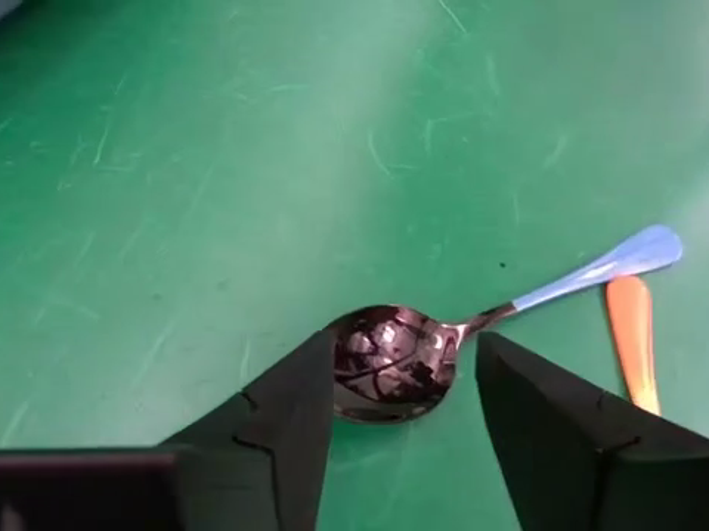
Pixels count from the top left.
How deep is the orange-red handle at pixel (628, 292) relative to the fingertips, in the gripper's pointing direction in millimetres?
94 millimeters.

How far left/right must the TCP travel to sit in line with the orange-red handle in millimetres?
Right: 105 millimeters.

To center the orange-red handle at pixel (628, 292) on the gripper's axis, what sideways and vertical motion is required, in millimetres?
Right: 105 millimeters, down: 24 millimeters.

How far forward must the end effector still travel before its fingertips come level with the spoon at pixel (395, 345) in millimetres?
24 millimeters.

